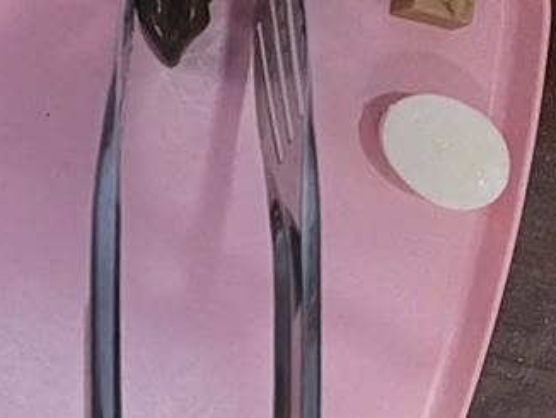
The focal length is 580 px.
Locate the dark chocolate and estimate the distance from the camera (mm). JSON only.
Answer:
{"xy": [174, 0], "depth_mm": 125}

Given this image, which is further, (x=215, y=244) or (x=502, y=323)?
(x=502, y=323)

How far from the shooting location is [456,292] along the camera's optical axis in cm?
17.8

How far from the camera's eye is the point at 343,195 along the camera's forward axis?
162 millimetres

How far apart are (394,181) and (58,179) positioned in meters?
0.09

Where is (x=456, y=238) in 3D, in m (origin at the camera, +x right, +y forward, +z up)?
(0.055, 0.173, -0.008)

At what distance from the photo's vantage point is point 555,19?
0.17m

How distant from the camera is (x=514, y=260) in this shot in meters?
0.18

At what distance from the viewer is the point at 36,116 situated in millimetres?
139

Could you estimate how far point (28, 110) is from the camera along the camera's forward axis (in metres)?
0.14

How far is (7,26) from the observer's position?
0.13 m

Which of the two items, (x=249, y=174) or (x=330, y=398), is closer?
(x=249, y=174)

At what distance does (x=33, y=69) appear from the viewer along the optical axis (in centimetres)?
13.6

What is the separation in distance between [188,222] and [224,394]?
5.5cm

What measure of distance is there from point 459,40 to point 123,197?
105 millimetres

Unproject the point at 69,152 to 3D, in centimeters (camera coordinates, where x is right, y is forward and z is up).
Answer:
(-5.3, 14.3, 1.5)
